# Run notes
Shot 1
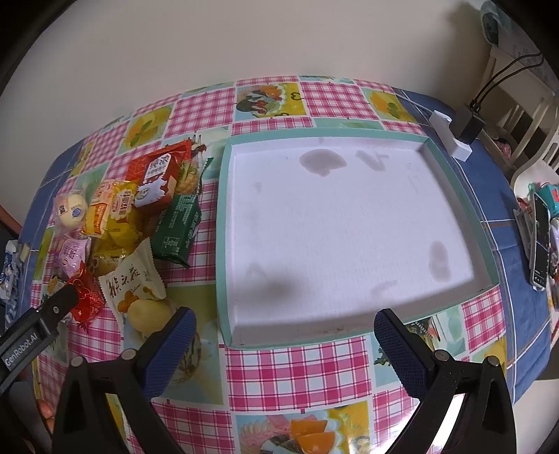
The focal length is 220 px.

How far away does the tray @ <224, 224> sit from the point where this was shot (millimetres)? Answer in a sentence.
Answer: Along the camera's viewing axis, the tray @ <224, 224> is 188 millimeters out.
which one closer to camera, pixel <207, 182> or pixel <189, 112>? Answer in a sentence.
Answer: The nearer to the camera, of pixel <207, 182> and pixel <189, 112>, is pixel <207, 182>.
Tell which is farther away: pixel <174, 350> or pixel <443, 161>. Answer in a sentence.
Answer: Between pixel <443, 161> and pixel <174, 350>, the one that lies farther from the camera is pixel <443, 161>.
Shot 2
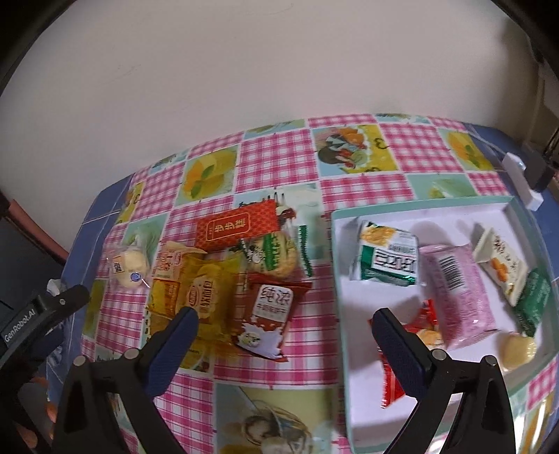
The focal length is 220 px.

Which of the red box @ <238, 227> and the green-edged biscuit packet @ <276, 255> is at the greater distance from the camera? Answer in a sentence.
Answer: Seen from the camera, of the red box @ <238, 227> and the green-edged biscuit packet @ <276, 255> the further one is the red box.
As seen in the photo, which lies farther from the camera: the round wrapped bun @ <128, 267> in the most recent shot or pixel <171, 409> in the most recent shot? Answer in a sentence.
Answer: Given the round wrapped bun @ <128, 267> in the most recent shot and pixel <171, 409> in the most recent shot, the farther one from the lens is the round wrapped bun @ <128, 267> in the most recent shot.
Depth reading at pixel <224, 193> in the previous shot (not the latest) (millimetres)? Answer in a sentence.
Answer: The depth of pixel <224, 193> in the previous shot (not the latest) is 201 millimeters.
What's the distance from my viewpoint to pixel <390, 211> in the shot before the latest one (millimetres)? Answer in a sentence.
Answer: The distance from the camera to pixel <390, 211> in the shot before the latest one is 216 millimeters.
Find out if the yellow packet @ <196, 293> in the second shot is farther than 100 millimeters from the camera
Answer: Yes.
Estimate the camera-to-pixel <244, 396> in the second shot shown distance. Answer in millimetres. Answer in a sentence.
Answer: Looking through the camera, pixel <244, 396> in the second shot shown is about 169 millimeters away.
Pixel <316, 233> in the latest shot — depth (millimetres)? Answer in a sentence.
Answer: Measured from the camera, pixel <316, 233> in the latest shot is 244 millimeters away.
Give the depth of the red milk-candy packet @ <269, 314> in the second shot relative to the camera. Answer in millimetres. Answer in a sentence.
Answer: The red milk-candy packet @ <269, 314> in the second shot lies at roughly 183 millimeters from the camera.
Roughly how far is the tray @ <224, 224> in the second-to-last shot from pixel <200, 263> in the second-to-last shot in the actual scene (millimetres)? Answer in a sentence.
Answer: Pixel <200, 263> in the second-to-last shot lies at a distance from the tray @ <224, 224> in the second-to-last shot of about 49 millimeters.
